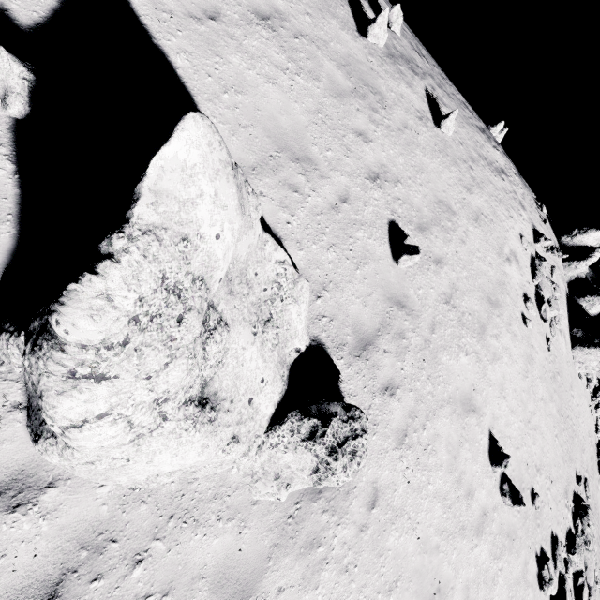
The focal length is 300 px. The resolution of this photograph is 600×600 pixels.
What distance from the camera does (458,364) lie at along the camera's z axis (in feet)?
27.7

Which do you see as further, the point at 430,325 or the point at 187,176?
the point at 430,325

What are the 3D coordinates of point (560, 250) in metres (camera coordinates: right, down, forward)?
(17.38, -3.29, 20.05)

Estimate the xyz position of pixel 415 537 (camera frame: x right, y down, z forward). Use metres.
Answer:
(2.35, 4.82, 6.08)

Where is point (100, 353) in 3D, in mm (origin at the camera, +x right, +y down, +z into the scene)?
(-1304, 353, 1964)

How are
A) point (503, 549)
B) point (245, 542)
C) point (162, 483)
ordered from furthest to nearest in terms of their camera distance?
1. point (503, 549)
2. point (245, 542)
3. point (162, 483)

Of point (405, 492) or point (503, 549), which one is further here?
point (503, 549)

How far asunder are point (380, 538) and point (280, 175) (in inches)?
276

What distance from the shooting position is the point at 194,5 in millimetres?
5344

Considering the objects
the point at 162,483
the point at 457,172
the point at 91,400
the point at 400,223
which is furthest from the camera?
the point at 457,172

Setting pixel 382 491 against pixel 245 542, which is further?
pixel 382 491

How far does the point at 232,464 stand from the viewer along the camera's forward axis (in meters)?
3.97

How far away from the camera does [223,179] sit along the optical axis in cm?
234

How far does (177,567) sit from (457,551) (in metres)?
6.65

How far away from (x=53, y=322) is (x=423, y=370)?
288 inches

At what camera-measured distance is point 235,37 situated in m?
5.76

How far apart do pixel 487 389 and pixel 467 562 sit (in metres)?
4.56

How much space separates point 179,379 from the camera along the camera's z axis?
8.36 ft

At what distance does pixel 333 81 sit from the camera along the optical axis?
735 centimetres

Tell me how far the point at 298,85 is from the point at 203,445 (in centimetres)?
711

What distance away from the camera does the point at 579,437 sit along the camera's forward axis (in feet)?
56.0

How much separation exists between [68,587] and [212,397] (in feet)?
7.24

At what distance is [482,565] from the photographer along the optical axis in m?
7.52
